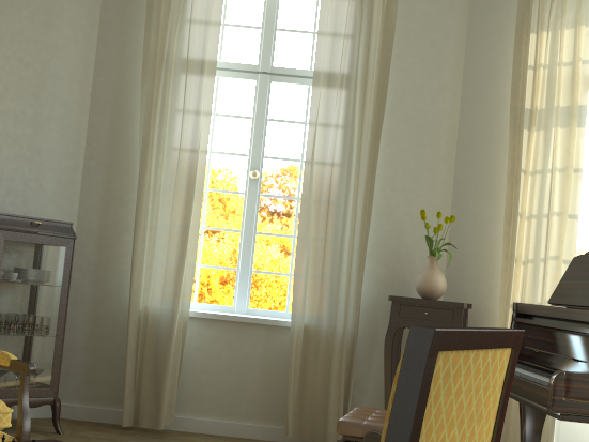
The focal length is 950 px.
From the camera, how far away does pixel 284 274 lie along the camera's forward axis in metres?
7.17

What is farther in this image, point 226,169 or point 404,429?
point 226,169

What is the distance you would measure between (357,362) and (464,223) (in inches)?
49.2

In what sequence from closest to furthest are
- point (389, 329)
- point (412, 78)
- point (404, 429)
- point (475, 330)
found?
point (404, 429)
point (475, 330)
point (389, 329)
point (412, 78)

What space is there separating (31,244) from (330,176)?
215cm

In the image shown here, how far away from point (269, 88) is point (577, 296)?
3420mm

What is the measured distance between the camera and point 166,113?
265 inches

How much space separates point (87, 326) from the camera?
6.76 m

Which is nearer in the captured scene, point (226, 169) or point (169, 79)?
point (169, 79)

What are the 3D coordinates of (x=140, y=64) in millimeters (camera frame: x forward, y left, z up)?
(6893, 1130, 1147)

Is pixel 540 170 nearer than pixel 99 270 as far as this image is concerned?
Yes

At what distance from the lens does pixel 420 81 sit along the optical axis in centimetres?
699

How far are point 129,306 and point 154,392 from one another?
619 mm

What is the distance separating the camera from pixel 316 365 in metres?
6.69

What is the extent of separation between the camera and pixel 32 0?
6.47 m

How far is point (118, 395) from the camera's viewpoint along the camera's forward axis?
675cm

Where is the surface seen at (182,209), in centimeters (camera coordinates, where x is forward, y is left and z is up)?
(662, 79, 8)

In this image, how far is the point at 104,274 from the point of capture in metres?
6.79

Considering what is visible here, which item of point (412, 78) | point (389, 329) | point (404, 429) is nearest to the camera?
point (404, 429)

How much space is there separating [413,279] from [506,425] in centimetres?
123

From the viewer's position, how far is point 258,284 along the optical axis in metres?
7.16

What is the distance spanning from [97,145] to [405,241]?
7.69 feet

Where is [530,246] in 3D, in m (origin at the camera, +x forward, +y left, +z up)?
(6.29, -1.52, -0.17)
